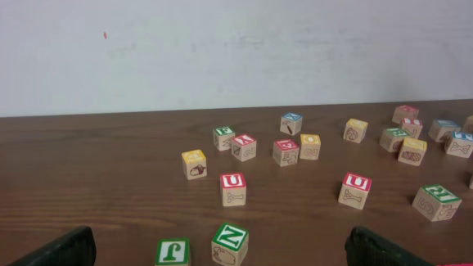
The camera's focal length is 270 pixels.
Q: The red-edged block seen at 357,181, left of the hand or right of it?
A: right
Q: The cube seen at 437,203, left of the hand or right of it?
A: right
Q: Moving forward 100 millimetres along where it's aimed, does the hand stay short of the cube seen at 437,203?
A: yes
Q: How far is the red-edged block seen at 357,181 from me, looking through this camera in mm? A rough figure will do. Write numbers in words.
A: three hundred thirty-three millimetres
